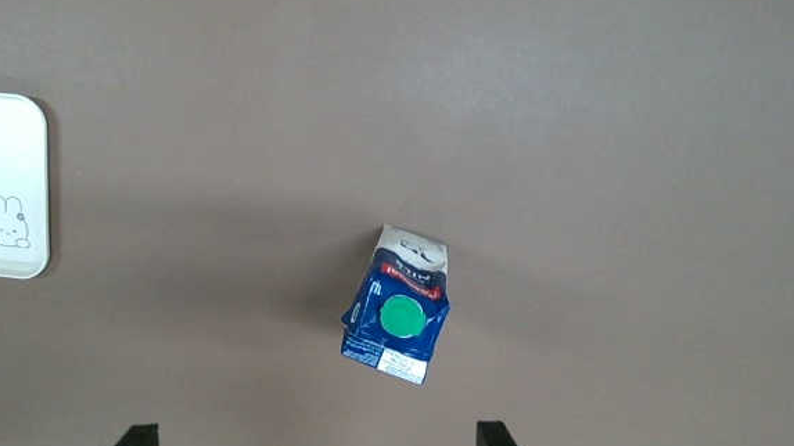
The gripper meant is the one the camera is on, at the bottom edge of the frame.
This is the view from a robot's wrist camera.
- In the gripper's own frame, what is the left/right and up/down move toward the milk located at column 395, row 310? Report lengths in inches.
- right: 1.8 inches, then down: 1.1 inches
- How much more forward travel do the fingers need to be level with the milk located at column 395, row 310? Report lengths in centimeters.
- ~25.3 centimeters
